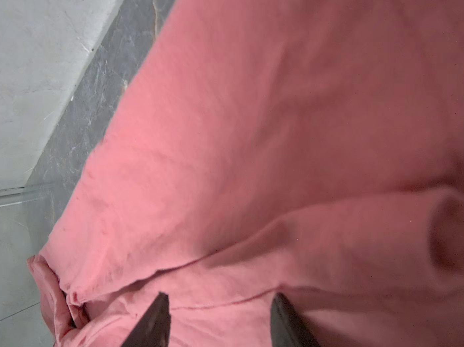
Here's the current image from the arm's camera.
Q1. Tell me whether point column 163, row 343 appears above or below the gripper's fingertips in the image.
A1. Below

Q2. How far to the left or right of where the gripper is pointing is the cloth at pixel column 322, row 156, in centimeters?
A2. Right by 3.6 cm

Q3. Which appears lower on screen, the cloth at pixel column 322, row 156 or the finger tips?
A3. The finger tips

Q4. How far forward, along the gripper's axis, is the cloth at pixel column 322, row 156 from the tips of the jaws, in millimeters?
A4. Roughly 10 mm

